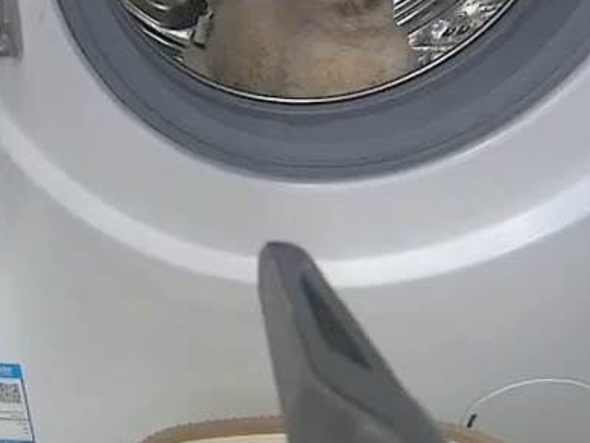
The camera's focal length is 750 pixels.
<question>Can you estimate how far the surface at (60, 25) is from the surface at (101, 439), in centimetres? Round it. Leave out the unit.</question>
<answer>37</answer>
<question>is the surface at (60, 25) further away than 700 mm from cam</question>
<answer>no</answer>
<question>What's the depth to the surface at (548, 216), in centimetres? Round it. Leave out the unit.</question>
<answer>54</answer>
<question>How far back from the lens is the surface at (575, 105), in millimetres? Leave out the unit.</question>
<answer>503</answer>
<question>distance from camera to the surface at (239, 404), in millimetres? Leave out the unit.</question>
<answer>617</answer>
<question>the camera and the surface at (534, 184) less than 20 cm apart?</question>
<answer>no</answer>
